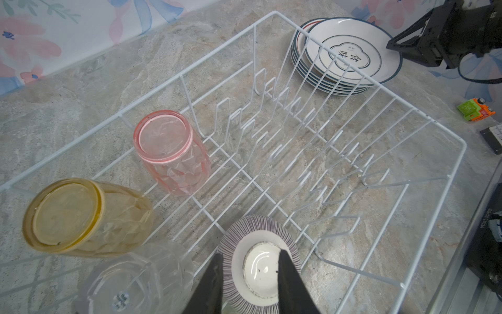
The left-right offset of the yellow tumbler near (81, 217) with respect to the end effector is 148 millimeters to the left.
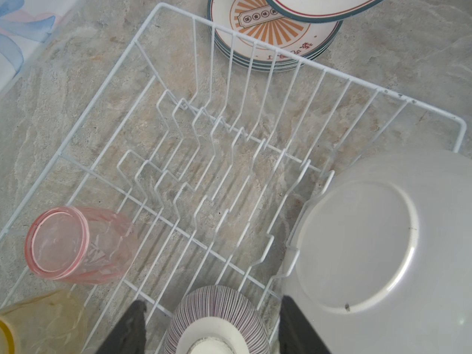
The left-right offset of the upturned pink-striped bowl near (217, 335) with respect to the end effector is 11 millimeters to the right.
